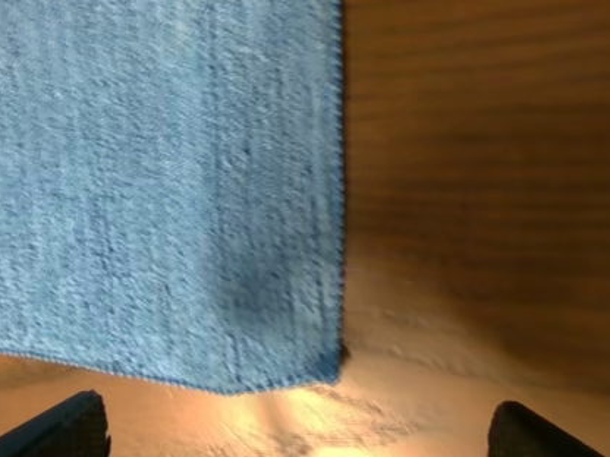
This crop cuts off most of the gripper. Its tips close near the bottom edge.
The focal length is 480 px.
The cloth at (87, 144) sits 0.106 metres from the gripper's fingertips.
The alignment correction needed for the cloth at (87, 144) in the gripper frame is 0.064 metres to the left and 0.044 metres up.
